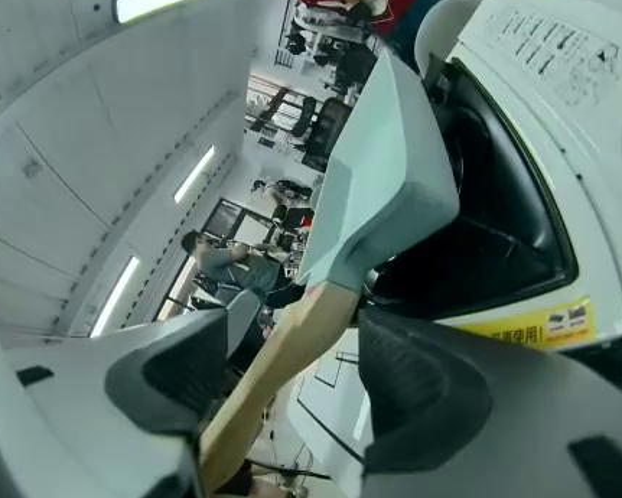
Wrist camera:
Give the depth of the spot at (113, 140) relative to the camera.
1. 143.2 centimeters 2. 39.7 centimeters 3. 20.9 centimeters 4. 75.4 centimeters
1
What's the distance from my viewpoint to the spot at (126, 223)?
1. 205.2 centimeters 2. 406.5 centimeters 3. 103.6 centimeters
1
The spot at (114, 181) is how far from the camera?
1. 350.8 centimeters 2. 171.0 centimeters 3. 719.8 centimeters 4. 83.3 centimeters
2
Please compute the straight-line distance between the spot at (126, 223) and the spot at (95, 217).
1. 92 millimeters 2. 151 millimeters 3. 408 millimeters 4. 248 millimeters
3
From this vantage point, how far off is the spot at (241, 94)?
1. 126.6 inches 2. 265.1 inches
1
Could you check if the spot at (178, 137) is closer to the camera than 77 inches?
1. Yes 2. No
2
